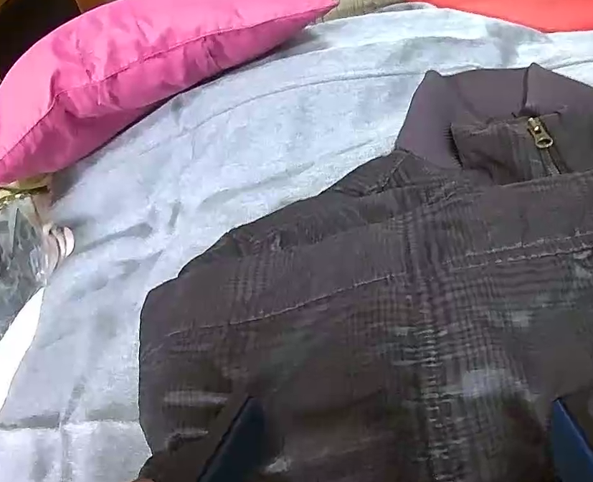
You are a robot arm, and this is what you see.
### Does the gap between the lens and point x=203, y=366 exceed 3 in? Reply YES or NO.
YES

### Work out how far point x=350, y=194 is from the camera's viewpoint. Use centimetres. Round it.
30 cm

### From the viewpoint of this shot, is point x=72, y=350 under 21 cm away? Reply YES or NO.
NO

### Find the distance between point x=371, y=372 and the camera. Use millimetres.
147 mm

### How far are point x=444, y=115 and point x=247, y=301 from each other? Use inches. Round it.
8 in

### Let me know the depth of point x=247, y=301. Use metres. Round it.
0.20 m

